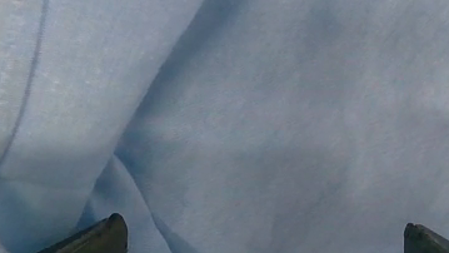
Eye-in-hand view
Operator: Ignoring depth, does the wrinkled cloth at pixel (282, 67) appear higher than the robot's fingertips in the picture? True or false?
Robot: true
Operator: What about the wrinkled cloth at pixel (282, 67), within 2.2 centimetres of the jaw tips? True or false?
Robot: false
